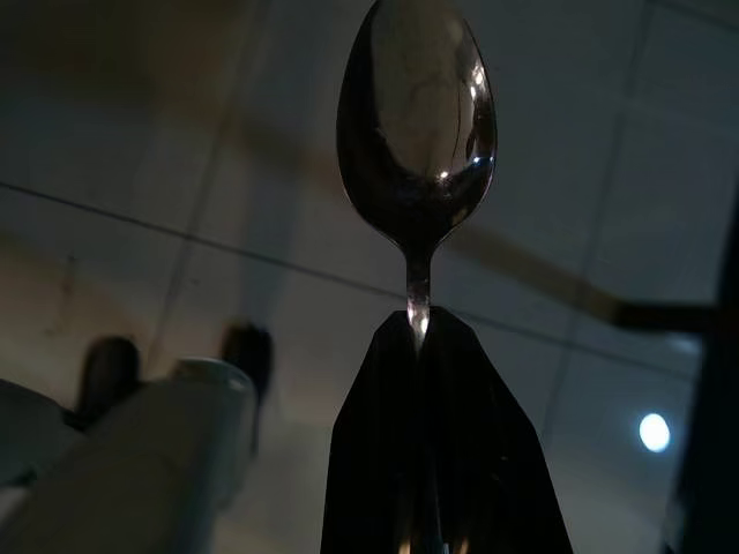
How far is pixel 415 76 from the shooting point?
0.103 meters

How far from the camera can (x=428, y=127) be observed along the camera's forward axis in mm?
104

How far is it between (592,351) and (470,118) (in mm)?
690

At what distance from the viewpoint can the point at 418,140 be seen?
0.104 metres

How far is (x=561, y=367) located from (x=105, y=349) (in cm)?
63.2

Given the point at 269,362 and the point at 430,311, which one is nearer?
the point at 430,311

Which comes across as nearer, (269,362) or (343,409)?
(343,409)

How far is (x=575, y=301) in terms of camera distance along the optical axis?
0.710 meters

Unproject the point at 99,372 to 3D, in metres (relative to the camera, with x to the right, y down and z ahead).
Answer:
(-0.343, 0.125, 0.588)

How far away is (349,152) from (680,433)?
2.693 ft

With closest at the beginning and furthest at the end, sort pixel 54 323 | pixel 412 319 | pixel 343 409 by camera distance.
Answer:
pixel 343 409 → pixel 412 319 → pixel 54 323

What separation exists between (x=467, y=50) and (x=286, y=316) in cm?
57.1

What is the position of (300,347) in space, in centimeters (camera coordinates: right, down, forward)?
(-9.8, 10.3, 64.5)

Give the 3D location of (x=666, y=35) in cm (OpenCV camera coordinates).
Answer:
(51.3, -41.5, 82.2)

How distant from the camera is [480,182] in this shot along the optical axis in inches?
4.29

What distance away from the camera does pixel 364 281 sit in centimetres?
66.3

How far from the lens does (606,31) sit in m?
0.806

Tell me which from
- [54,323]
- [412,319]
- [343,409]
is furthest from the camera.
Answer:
[54,323]

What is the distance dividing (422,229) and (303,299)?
556 mm

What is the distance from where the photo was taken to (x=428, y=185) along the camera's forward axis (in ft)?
0.345

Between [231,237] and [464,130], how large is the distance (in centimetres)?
58.6

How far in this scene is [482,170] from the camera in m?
0.108
